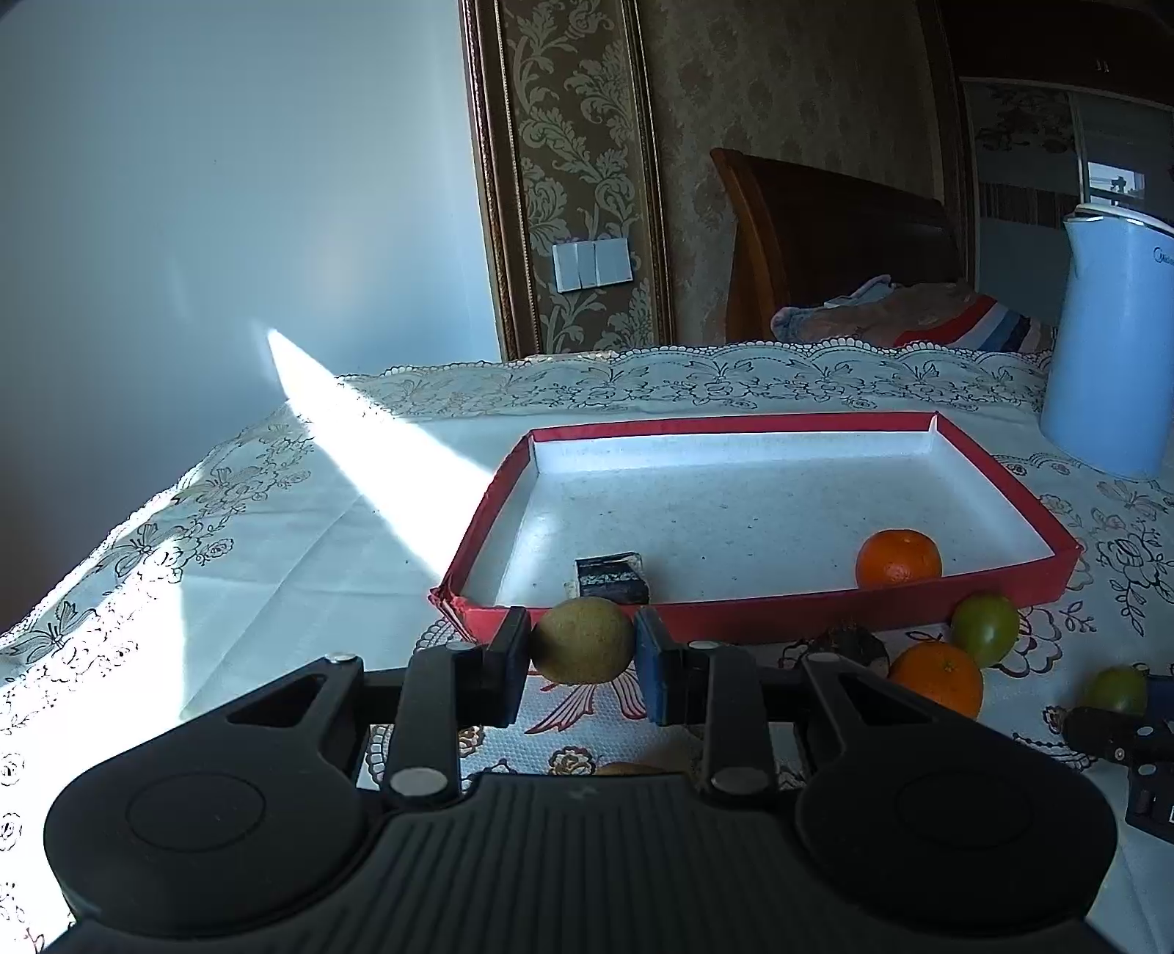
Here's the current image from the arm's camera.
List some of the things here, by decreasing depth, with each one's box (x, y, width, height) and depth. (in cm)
- wooden bed headboard: [711, 148, 253, 194]; 123.0 cm
- striped blanket: [772, 275, 282, 79]; 116.0 cm
- white light switch: [594, 237, 38, 48]; 98.5 cm
- white light switch: [575, 241, 24, 47]; 94.3 cm
- white light switch: [552, 243, 31, 49]; 92.3 cm
- white box with red rim: [431, 412, 649, 232]; 30.8 cm
- orange fruit: [856, 529, 86, 60]; 22.1 cm
- green fruit: [950, 594, 70, 74]; 18.2 cm
- dark brown round object: [808, 625, 82, 52]; 17.9 cm
- orange fruit: [889, 641, 94, 77]; 15.9 cm

